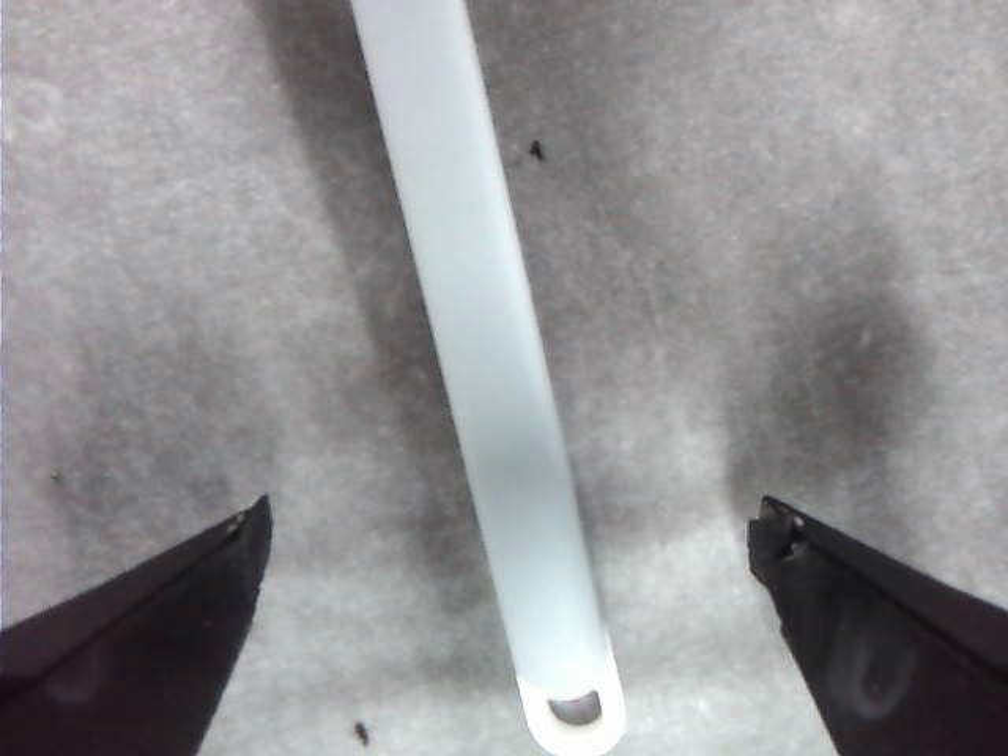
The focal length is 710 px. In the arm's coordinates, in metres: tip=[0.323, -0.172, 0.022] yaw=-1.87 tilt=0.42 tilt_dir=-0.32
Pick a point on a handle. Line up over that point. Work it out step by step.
Handle: at (481, 380)
Going straight down, the gripper lands at: (516, 523)
Error right in the image ≈ -0.006 m
Error up in the image ≈ 0.026 m
Image right, in the arm's axes = (cos(yaw), sin(yaw)) = (cos(-1.87), sin(-1.87)) = (-0.295, -0.956)
Image up, in the arm's axes = (-sin(yaw), cos(yaw)) = (0.956, -0.295)
Move = error right × image right + error up × image up = -0.006 × (-0.295, -0.956) + 0.026 × (0.956, -0.295) = (0.027, -0.002) m
New position = tip + move = (0.323, -0.172) + (0.027, -0.002) = (0.350, -0.174) m
Length of the move = √(0.027² + (-0.002)²) = 0.027 m
Already lined up (within 0.02 m)? 0.027 ≥ 0.02, so no
